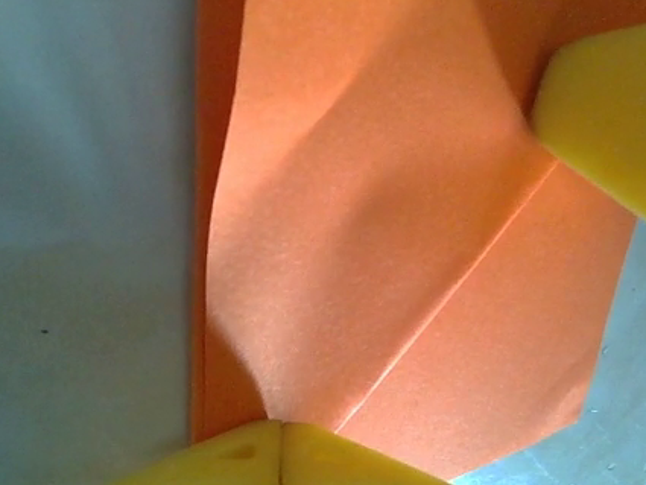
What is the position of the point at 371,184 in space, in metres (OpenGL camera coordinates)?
(0.007, 0.008, -0.083)

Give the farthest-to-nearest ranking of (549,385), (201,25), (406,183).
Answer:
(549,385), (406,183), (201,25)

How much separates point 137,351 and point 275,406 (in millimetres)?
25

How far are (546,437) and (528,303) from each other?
0.044 meters

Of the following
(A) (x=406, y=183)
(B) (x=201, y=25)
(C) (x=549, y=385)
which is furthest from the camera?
(C) (x=549, y=385)

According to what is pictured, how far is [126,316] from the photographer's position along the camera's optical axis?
72 millimetres

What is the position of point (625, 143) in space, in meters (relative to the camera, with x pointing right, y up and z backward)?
(0.040, 0.013, -0.081)

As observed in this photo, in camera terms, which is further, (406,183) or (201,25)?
(406,183)

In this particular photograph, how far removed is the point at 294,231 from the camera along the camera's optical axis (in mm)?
79

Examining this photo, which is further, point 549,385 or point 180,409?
point 549,385

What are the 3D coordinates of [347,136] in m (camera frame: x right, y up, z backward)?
(0.003, 0.014, -0.078)

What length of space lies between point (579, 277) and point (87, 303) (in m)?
0.096

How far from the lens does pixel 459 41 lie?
83 millimetres

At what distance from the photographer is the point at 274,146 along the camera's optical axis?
73 millimetres

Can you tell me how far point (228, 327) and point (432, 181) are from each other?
3.6 cm

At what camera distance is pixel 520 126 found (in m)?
0.095

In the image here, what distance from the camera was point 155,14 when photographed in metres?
0.061

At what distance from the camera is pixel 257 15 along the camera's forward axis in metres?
0.066

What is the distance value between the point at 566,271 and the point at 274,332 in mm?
65

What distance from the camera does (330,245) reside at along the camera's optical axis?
0.083 meters

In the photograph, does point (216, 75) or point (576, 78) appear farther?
point (576, 78)

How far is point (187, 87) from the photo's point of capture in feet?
0.216
